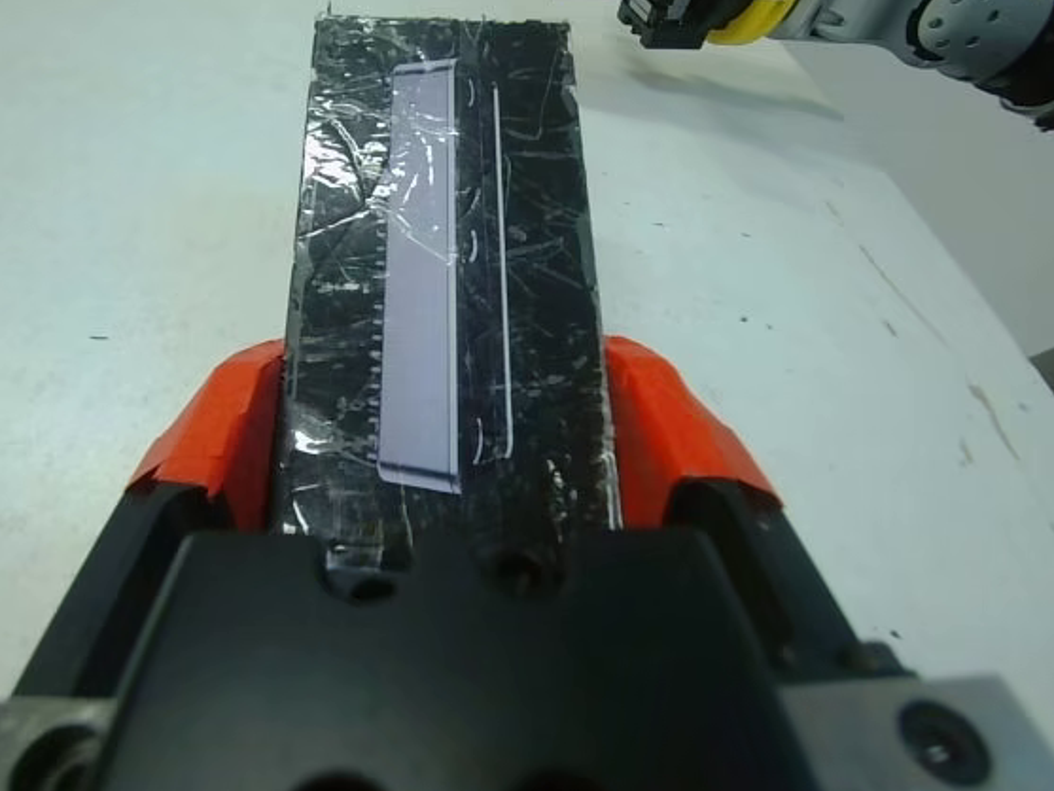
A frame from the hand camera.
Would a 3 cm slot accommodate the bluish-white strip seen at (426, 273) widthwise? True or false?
True
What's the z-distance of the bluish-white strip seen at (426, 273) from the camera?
11.2 cm
